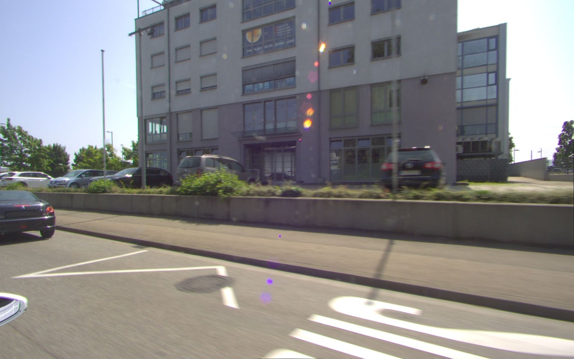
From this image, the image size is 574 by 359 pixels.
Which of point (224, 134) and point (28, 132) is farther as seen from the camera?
point (28, 132)

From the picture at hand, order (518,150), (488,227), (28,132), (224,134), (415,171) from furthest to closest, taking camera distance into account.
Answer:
1. (518,150)
2. (28,132)
3. (224,134)
4. (415,171)
5. (488,227)

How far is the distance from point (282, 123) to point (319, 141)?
353 centimetres

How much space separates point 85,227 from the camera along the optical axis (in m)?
9.84

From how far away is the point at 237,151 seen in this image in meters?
24.9

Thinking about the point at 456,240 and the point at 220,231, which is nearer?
the point at 456,240

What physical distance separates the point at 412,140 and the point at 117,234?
56.4 feet

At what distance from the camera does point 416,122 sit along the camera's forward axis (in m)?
18.8

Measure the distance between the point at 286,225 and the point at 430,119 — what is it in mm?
14088

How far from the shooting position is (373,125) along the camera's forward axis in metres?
20.0

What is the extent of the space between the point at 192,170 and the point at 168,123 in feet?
60.7

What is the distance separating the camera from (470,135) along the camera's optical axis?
92.4 feet

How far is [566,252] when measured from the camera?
5.63 metres

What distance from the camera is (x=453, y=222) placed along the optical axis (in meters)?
6.70

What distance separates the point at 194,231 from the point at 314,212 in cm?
353

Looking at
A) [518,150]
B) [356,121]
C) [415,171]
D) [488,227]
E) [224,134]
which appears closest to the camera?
[488,227]

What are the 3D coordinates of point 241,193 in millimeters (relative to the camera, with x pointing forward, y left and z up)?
(10387, 1635, -291)

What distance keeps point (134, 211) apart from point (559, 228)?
46.2 ft

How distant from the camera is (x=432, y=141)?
18484 mm

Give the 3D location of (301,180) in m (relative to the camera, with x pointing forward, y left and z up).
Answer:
(22.38, -1.06, 0.29)

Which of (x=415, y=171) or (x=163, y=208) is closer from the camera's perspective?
(x=415, y=171)

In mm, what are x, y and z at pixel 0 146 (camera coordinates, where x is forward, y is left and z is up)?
(38509, 37609, 4829)

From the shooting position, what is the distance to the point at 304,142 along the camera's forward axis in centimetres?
2222
